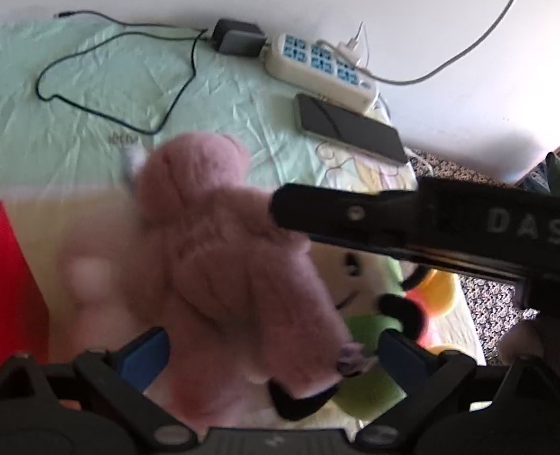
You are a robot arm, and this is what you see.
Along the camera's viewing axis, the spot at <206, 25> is 0.469 m out.
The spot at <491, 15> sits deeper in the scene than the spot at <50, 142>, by 0.209 m.
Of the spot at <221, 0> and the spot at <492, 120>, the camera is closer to the spot at <221, 0>.
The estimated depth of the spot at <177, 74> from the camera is 0.393 m.
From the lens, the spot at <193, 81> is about 0.395 m away.
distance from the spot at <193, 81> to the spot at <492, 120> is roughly 0.727 m
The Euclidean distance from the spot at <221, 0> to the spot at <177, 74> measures 0.158 m.
